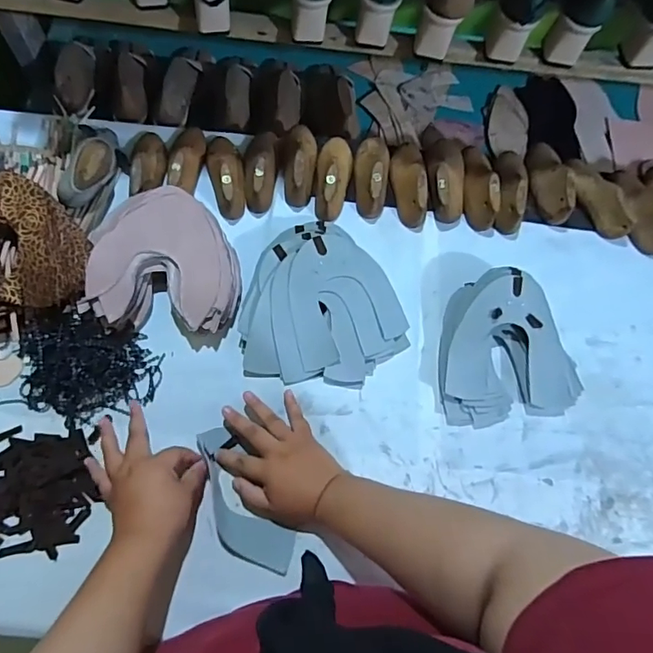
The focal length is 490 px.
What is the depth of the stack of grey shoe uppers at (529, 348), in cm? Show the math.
Edge pixels: (494, 267), (493, 424)
Real span ≈ 20.1 cm
Span in the image = sqrt((494 - 493)^2 + (424 - 267)^2) = 157 px
Depth = focal length * real span / span in the image = 490 * 20.1 / 157 = 62.7 cm
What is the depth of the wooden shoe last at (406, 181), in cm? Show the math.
Edge pixels: (404, 143), (416, 229)
Real span ≈ 12.8 cm
Span in the image = sqrt((416 - 404)^2 + (229 - 143)^2) = 87 px
Depth = focal length * real span / span in the image = 490 * 12.8 / 87 = 72.1 cm
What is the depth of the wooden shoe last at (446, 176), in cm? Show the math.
Edge pixels: (441, 138), (453, 223)
Real span ≈ 12.9 cm
Span in the image = sqrt((453 - 441)^2 + (223 - 138)^2) = 86 px
Depth = focal length * real span / span in the image = 490 * 12.9 / 86 = 73.5 cm
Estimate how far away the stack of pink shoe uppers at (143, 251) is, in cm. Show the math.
Edge pixels: (85, 265), (240, 266)
Real span ≈ 20.6 cm
Span in the image = sqrt((240 - 85)^2 + (266 - 265)^2) = 155 px
Depth = focal length * real span / span in the image = 490 * 20.6 / 155 = 65.1 cm
